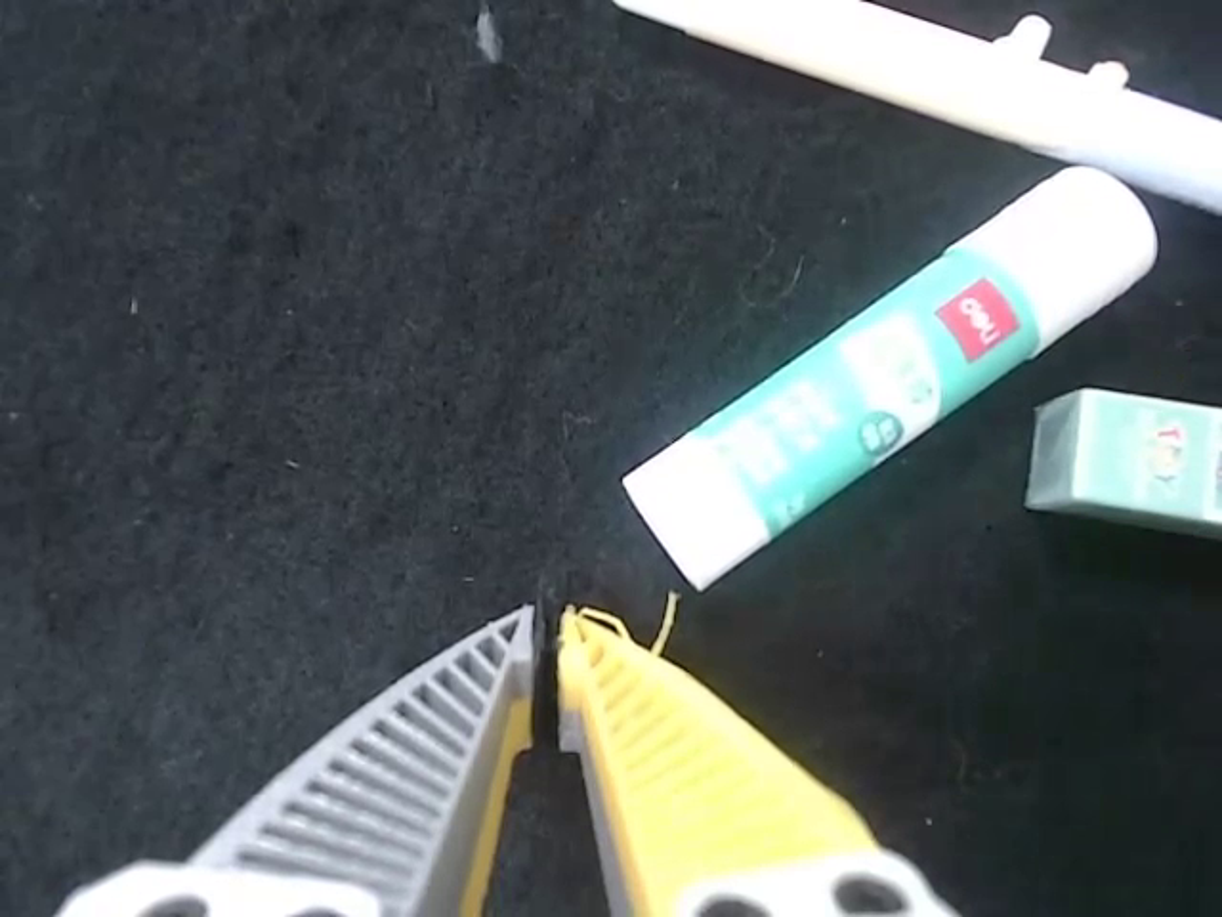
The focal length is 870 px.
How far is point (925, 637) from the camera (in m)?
0.134
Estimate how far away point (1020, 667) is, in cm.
13.3
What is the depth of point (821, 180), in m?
0.141
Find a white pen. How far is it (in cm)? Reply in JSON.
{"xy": [955, 79], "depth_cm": 13.7}
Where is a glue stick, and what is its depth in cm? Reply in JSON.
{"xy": [898, 373], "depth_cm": 11.8}
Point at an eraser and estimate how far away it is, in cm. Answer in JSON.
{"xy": [1127, 461], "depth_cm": 12.1}
